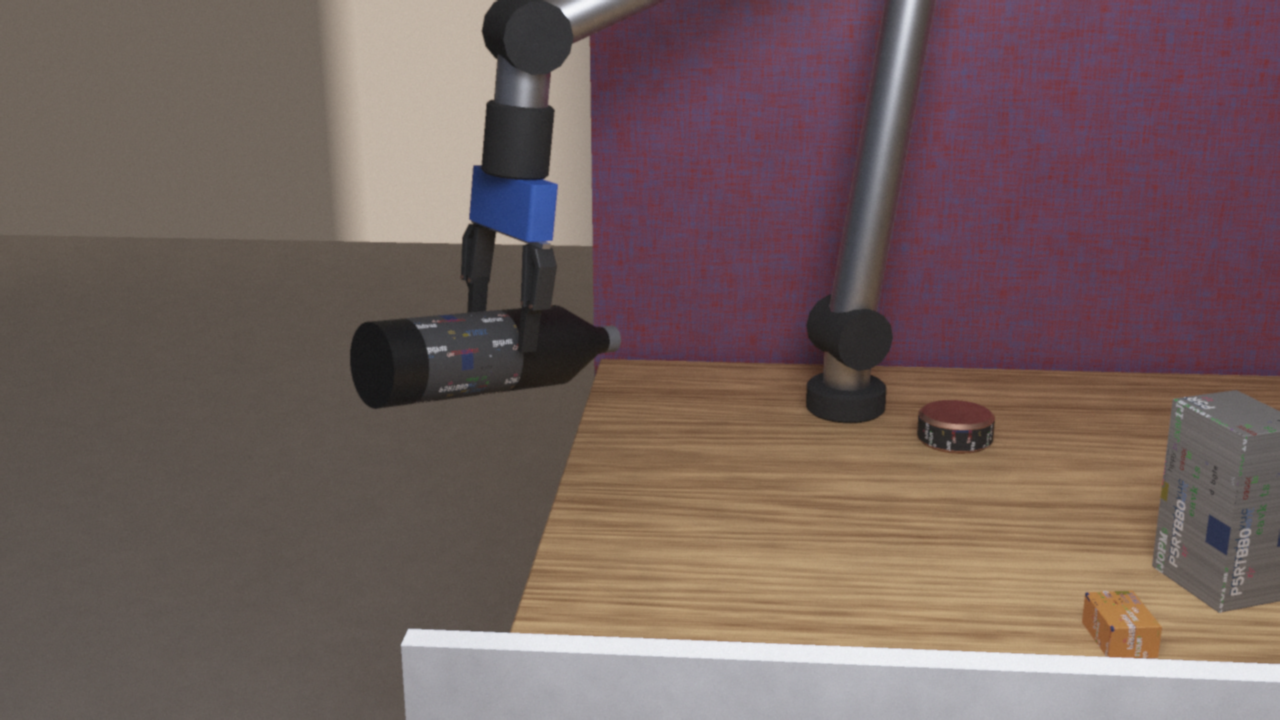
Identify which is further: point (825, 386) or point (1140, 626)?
point (825, 386)

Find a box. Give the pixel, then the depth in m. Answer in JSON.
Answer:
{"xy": [1221, 501], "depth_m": 1.269}

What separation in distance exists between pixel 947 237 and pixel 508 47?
687 mm

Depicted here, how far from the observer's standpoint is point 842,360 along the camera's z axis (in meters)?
1.686

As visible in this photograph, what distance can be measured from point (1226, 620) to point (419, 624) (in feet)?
6.880

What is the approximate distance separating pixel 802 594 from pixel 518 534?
7.334 feet

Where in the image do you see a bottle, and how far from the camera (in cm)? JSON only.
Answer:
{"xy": [469, 355], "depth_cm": 148.8}

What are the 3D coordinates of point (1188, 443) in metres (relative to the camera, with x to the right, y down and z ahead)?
(0.488, 0.074, 1.302)

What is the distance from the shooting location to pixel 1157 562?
53.67 inches

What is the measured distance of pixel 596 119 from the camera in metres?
1.844

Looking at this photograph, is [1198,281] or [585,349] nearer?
[585,349]

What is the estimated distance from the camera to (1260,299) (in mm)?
1849

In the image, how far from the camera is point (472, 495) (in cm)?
371.8

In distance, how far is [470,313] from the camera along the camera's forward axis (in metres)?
1.530

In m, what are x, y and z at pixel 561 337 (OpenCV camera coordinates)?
(-0.084, -0.024, 1.564)

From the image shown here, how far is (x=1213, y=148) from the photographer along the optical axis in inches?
70.54

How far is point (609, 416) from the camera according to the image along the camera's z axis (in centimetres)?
173.9

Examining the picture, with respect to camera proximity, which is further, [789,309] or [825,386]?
[789,309]
